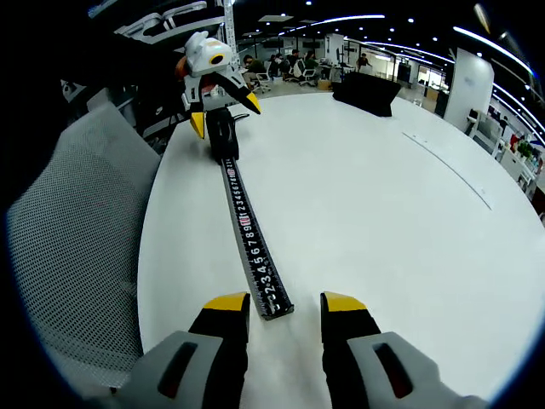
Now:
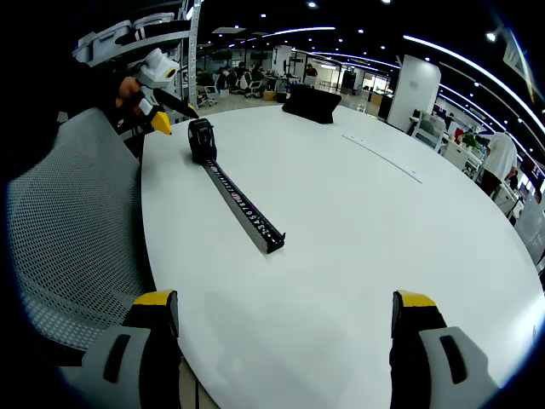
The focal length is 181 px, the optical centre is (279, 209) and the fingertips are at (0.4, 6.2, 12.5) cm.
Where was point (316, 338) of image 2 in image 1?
out of view
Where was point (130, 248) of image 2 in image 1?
[133, 263]
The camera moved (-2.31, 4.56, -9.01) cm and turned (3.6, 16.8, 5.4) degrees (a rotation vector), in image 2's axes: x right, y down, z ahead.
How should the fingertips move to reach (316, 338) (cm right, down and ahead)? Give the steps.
Same point in image 1: out of view, so can't triangulate
Depth ~ 14.0 cm
Right of the camera ~ 3.6 cm
Down from the camera ~ 12.5 cm
Offset = (right, down, depth) - fingertips = (3.6, 12.5, 14.0) - (0.4, 6.2, 12.5) = (3.2, 6.3, 1.5) cm
Between the fingers? no
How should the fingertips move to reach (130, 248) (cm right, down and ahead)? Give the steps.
Same point in image 1: (133, 263)
Lens distortion: too large to triangulate
Depth ~ 19.0 cm
Right of the camera ~ -21.4 cm
Down from the camera ~ 5.6 cm
Offset = (right, down, depth) - fingertips = (-21.4, 5.6, 19.0) - (0.4, 6.2, 12.5) = (-21.8, -0.6, 6.5) cm
Between the fingers? no
